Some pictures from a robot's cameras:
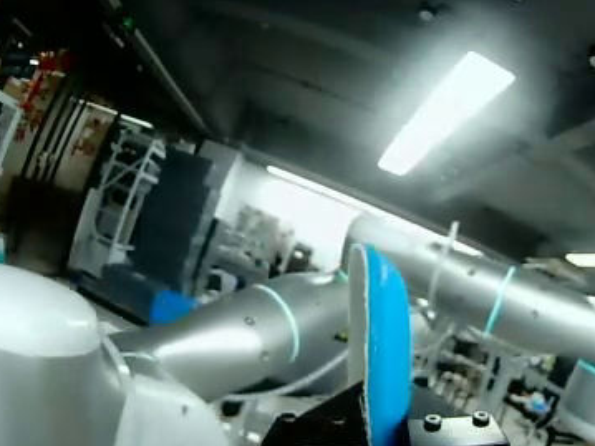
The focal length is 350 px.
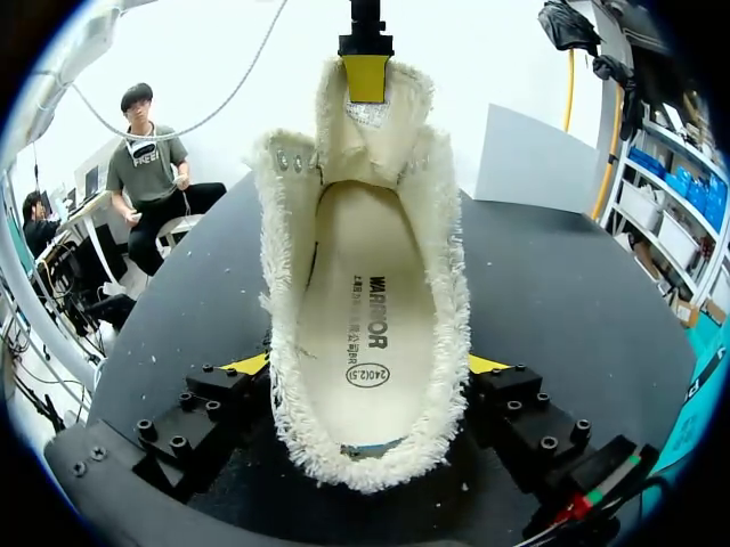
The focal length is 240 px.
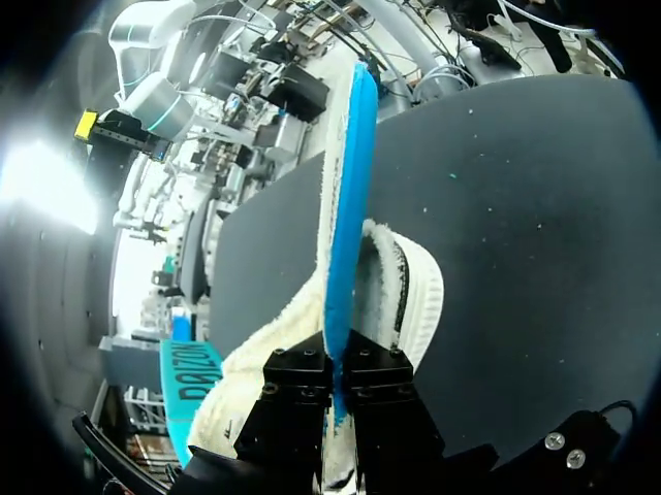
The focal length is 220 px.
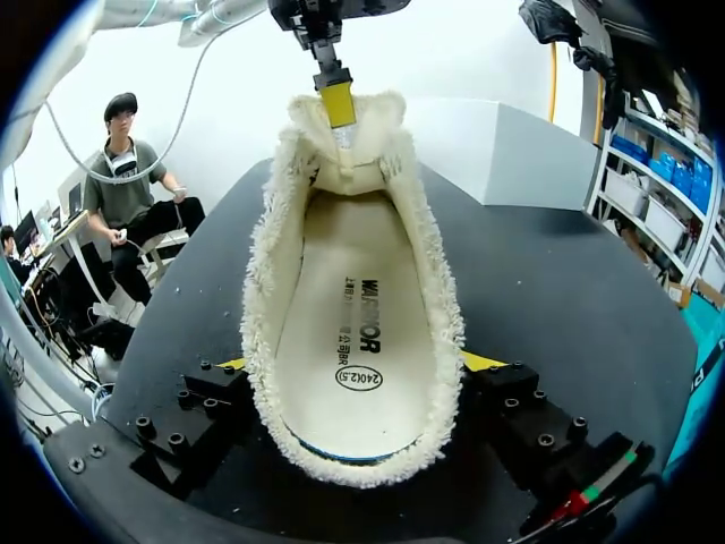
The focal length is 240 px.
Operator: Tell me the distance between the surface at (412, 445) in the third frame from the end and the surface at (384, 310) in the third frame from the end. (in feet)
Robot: 0.2 ft
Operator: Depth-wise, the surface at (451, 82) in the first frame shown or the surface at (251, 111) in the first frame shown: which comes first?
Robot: the surface at (451, 82) in the first frame shown
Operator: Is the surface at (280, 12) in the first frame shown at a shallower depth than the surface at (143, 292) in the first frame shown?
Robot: nope
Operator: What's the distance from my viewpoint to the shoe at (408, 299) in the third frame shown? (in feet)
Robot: 0.4 ft
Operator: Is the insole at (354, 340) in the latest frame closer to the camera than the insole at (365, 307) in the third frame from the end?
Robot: yep
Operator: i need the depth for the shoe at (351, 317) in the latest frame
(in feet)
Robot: 0.3 ft
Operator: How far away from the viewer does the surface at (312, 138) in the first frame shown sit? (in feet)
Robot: 15.4 ft
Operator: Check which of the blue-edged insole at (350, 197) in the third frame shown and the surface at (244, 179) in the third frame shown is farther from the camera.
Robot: the surface at (244, 179) in the third frame shown
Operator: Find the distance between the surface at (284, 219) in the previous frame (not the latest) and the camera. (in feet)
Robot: 1.0 ft
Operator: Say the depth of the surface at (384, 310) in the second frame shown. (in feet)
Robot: 0.4 ft
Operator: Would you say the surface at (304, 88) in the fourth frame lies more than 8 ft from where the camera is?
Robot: nope
